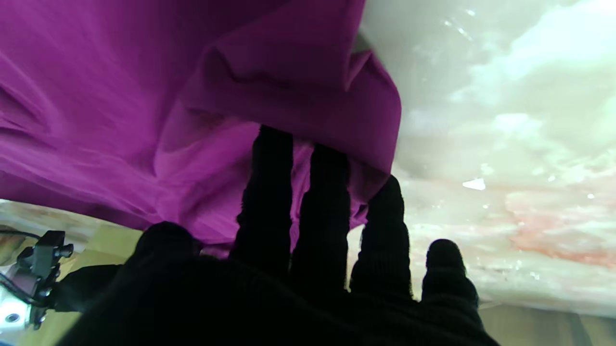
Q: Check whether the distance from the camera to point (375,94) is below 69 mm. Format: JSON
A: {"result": false}
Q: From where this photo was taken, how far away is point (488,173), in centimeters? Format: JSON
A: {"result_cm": 15.4}
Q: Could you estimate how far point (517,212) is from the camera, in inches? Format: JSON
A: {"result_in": 7.2}
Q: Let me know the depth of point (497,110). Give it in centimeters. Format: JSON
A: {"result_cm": 11.8}
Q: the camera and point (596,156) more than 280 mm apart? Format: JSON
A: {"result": false}
